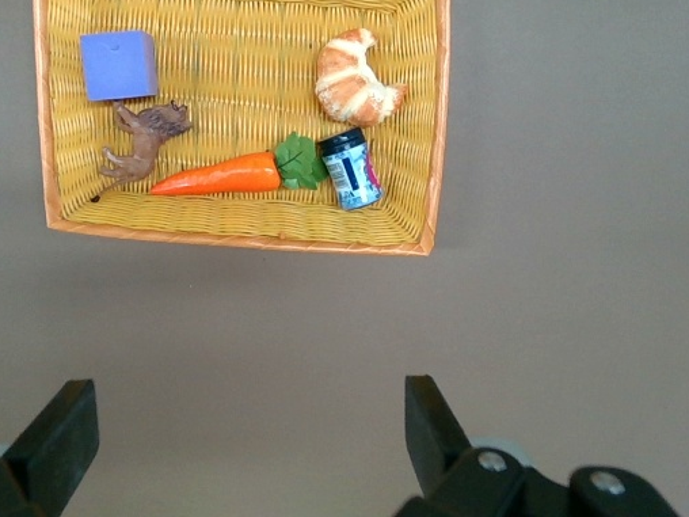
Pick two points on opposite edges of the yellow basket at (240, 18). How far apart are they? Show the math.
True span ≈ 39.3 cm
Opposite edges: (37, 83), (445, 107)
Span in pixels = √((445 - 37)² + (107 - 83)²) = 409 px
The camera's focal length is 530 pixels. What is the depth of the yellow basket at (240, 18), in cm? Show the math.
Distance from the camera = focal length · true span / span in pixels = 530 · 39.3 / 409 = 50.9 cm
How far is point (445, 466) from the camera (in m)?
0.113
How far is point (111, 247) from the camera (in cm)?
58.4
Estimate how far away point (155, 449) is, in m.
0.616
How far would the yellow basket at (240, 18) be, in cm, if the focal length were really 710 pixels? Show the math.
Distance from the camera = focal length · true span / span in pixels = 710 · 39.3 / 409 = 68.2 cm
